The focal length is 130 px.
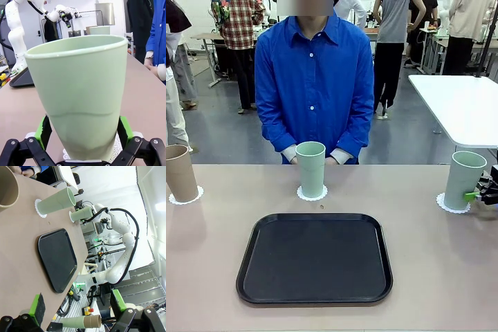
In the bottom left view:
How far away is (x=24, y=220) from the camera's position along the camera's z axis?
41.3cm

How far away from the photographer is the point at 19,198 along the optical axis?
40.0 cm

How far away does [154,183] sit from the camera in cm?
260.4

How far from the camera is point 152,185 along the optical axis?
2764 mm

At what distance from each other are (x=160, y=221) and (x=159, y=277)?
2014 mm

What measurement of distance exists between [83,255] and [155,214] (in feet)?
10.810

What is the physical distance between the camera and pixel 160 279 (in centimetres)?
372.7

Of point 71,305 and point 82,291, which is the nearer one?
point 71,305

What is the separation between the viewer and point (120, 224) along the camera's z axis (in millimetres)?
1071

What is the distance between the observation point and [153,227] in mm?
3634

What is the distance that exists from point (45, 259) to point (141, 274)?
185.83 inches

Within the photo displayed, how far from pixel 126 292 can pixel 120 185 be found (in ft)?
10.703

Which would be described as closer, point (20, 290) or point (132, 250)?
point (20, 290)

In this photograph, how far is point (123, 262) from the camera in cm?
99.1

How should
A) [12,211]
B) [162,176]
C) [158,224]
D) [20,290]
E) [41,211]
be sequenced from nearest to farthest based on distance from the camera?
1. [20,290]
2. [12,211]
3. [41,211]
4. [162,176]
5. [158,224]

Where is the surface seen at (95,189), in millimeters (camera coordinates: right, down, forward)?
(304, -1440, 2790)

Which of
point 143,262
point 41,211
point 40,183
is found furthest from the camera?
point 143,262

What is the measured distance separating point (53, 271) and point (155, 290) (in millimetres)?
3947

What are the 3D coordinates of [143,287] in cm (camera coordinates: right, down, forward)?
(205.6, 130.2, 375.5)

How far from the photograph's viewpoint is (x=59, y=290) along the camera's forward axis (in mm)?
515

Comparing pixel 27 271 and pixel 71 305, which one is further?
pixel 71 305

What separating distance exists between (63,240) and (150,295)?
145.99 inches

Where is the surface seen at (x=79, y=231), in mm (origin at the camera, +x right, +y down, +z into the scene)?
(-31, -153, 1072)
